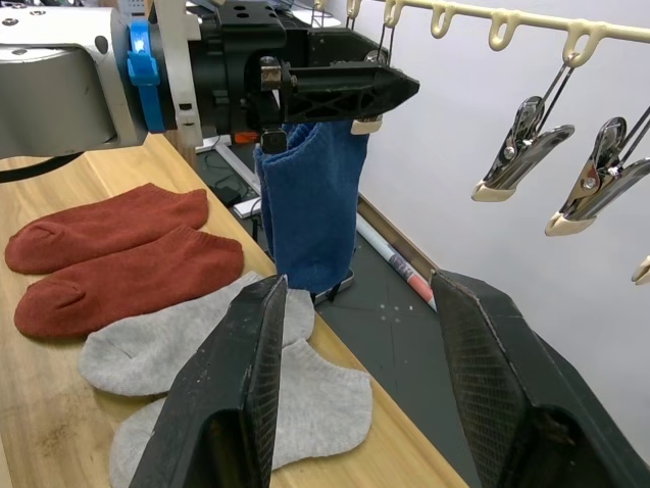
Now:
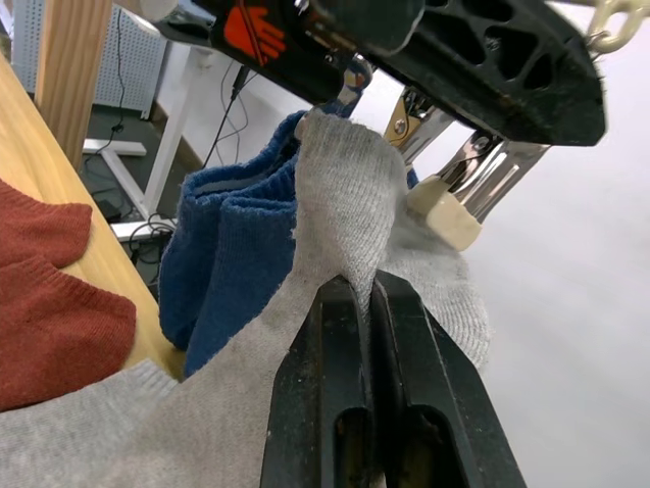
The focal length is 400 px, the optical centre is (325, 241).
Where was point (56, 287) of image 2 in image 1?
[195, 239]
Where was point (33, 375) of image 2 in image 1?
[194, 284]
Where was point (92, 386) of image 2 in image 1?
[224, 288]
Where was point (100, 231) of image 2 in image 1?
[214, 204]
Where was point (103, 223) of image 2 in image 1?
[215, 198]
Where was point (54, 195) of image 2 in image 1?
[184, 187]
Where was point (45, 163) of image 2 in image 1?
[174, 168]
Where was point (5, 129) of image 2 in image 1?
[148, 152]
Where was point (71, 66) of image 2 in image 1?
hidden
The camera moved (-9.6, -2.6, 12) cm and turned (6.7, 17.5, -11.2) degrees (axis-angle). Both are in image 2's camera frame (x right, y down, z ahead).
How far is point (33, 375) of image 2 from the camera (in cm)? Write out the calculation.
In image 1: (194, 284)
Lens distortion: small
Without the rotation = (194, 284) rotated by (-6.7, -17.5, 11.2) degrees = (22, 299)
Shift in y = 299 − 375 = -76 px
Pixels from centre = 299 − 241 = 58 px
Depth = (focal length × move down − pixels from centre × move ahead) ÷ shift = (400 × (-2.6) − 58 × 12) ÷ (-76) = (-1040 − 696) ÷ (-76) = -1736 ÷ (-76) = 22.8 cm
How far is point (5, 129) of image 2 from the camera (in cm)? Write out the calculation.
In image 1: (148, 152)
Lens distortion: small
Without the rotation = (148, 152) rotated by (-6.7, -17.5, 11.2) degrees = (4, 136)
Shift in y = 136 − 129 = 7 px, too small to triangulate
Depth by eye ≈ 37.3 cm
